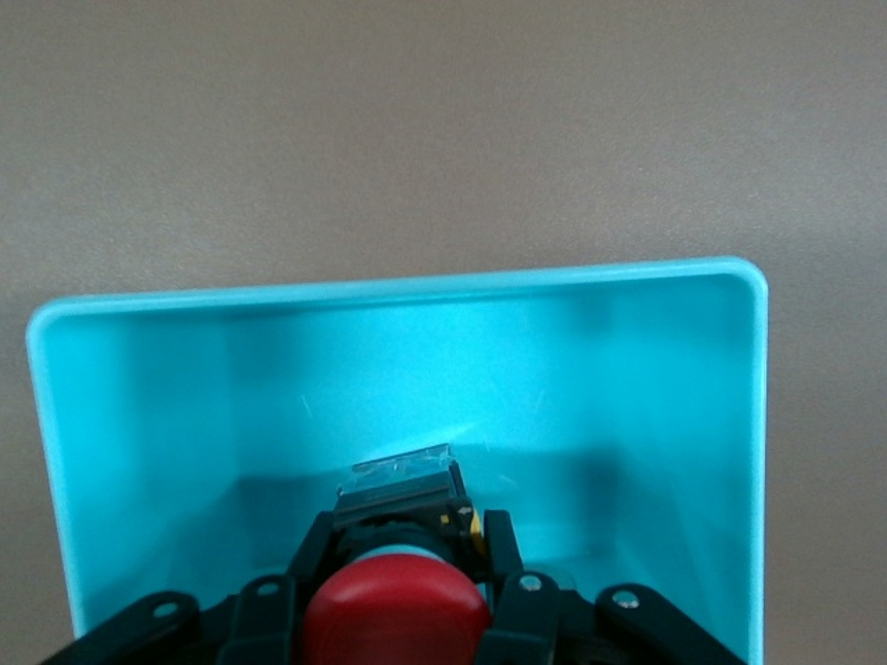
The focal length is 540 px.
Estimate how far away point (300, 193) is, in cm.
16.7
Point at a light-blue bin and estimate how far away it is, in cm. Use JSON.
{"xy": [595, 360], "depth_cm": 17.5}
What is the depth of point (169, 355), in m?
0.146
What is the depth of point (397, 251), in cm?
17.0
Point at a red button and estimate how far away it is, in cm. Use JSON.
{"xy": [397, 621], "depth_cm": 10.3}
